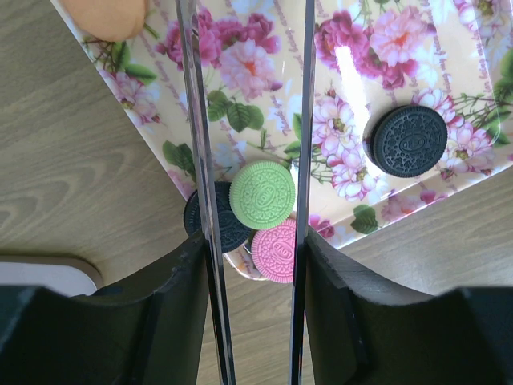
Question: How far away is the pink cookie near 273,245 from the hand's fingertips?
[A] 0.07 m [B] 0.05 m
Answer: A

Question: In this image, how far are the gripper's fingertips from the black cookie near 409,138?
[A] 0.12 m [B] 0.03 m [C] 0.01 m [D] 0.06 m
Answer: A

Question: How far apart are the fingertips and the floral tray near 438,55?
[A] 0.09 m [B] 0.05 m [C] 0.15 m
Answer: C

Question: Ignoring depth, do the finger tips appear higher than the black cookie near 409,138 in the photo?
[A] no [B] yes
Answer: A

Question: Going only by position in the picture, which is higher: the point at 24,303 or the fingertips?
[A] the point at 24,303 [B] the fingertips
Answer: B

